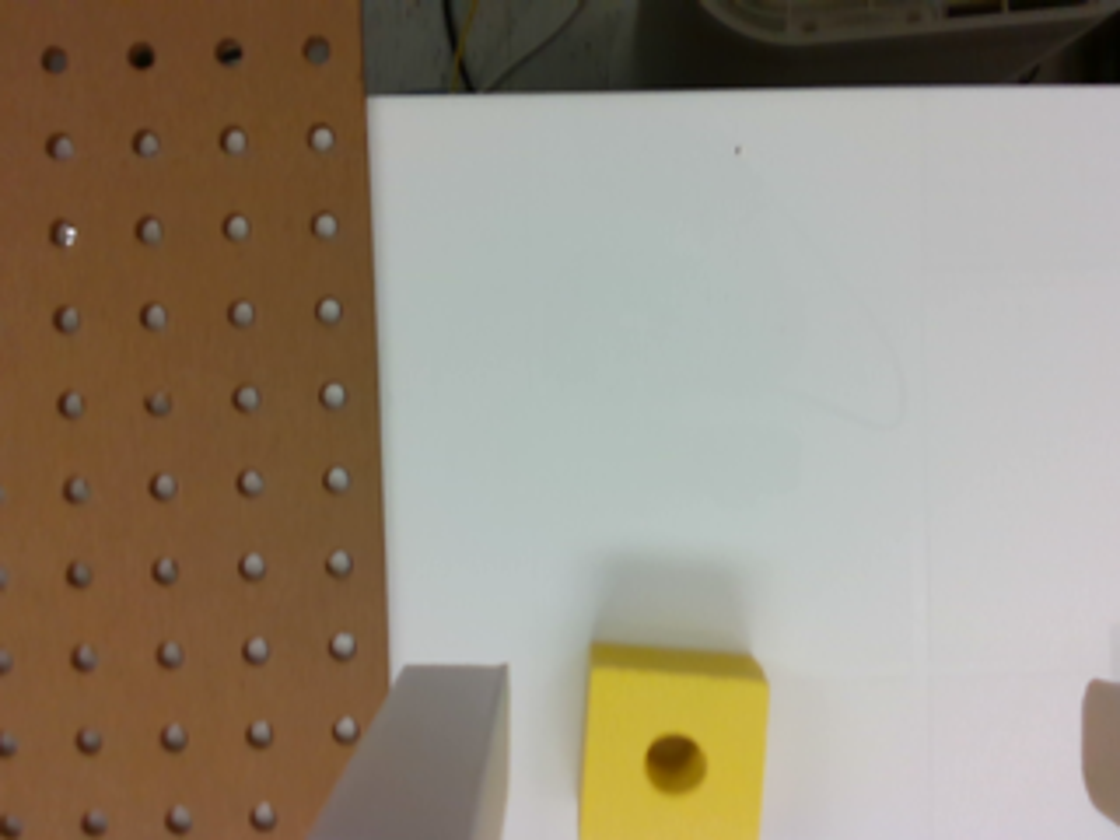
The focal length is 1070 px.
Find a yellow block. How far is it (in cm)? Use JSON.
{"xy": [673, 740], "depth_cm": 31.0}
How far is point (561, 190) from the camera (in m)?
0.318
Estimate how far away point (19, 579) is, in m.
0.318
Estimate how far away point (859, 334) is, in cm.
31.7
